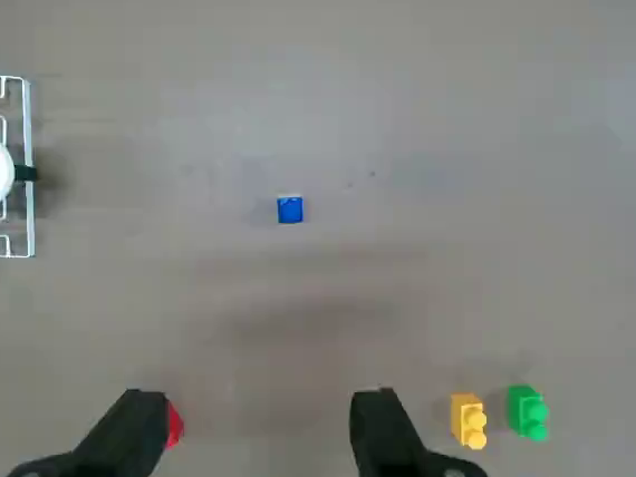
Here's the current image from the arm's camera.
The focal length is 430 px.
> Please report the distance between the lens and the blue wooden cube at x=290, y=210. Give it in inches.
The depth of the blue wooden cube at x=290, y=210 is 21.0 in.
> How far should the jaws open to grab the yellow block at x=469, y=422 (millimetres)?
In reality, the yellow block at x=469, y=422 is 55 mm wide.
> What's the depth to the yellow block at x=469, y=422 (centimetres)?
Seen from the camera, the yellow block at x=469, y=422 lies at a depth of 59.5 cm.
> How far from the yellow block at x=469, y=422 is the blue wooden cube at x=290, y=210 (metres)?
distance from the blue wooden cube at x=290, y=210 to the yellow block at x=469, y=422 is roughly 0.385 m
